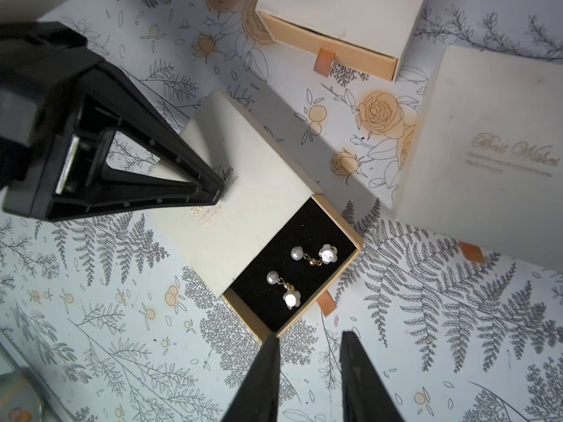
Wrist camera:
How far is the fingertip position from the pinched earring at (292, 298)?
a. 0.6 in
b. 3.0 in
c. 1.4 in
b. 3.0 in
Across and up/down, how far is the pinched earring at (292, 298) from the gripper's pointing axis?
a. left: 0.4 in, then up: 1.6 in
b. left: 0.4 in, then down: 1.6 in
b. left: 0.4 in, then down: 1.6 in
